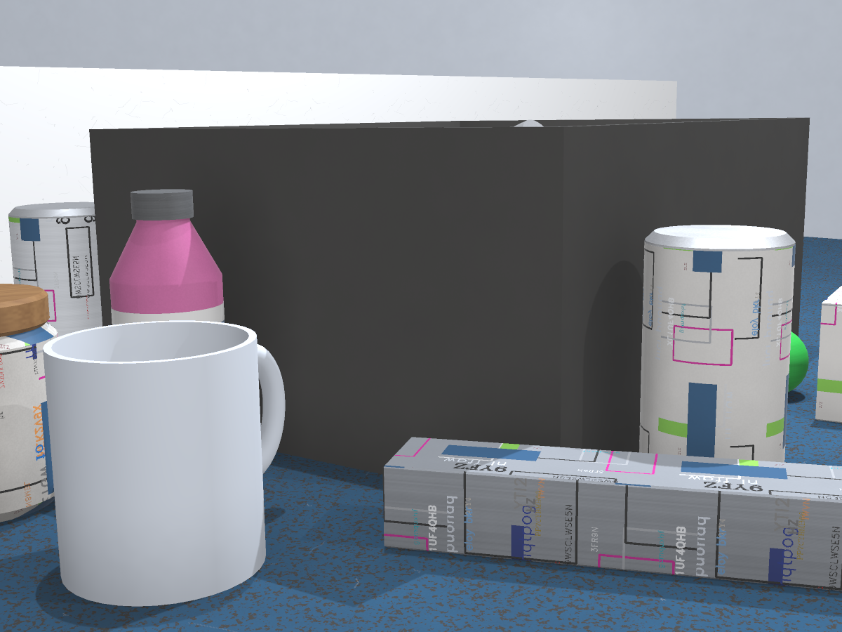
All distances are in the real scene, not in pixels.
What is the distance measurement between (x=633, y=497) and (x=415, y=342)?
0.142 metres

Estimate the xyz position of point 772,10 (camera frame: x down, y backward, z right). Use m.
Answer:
(-0.969, -3.416, 1.116)

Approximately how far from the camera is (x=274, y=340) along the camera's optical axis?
0.563 meters

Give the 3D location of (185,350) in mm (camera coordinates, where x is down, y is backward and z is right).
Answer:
(14, -456, -100)

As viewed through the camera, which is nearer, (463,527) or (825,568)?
(825,568)

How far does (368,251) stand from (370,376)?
2.44 inches

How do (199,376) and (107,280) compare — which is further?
(107,280)

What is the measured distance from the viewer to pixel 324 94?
1.161 meters

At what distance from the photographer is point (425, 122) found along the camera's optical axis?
88.7cm

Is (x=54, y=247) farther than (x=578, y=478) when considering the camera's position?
Yes

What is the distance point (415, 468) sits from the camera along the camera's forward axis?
0.436 m

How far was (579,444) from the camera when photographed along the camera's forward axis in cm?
49.5

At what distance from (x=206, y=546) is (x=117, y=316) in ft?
0.552

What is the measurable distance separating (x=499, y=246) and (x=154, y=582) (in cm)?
20.3

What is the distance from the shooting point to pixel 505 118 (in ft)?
4.503

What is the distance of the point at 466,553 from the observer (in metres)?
0.436

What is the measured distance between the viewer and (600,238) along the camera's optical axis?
0.493 metres
